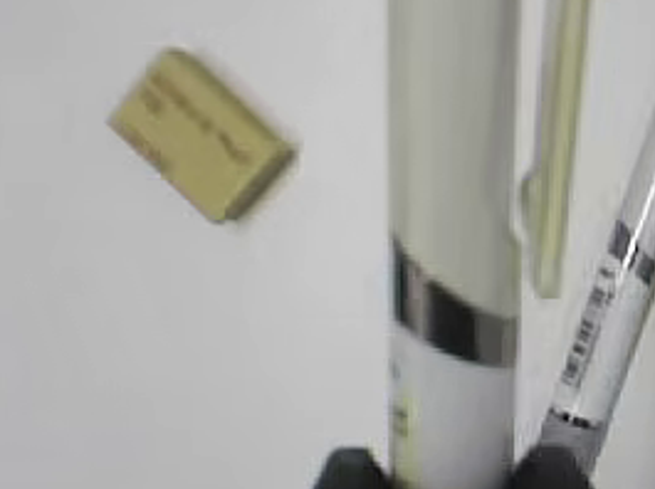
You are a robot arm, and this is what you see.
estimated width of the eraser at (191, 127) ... 23 mm
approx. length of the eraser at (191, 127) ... 33 mm
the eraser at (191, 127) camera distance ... 249 mm
